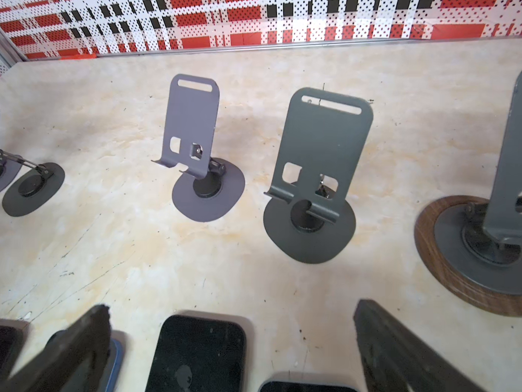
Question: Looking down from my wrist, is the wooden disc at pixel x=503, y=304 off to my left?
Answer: No

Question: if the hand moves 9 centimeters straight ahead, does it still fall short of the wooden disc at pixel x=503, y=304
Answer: No

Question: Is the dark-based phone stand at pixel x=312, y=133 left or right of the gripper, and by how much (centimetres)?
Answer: right 6.1

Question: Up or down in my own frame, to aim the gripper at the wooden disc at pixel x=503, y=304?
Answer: down

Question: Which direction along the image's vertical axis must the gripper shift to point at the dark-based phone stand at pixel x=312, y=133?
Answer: up

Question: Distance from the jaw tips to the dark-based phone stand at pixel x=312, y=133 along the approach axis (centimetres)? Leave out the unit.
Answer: 11.8

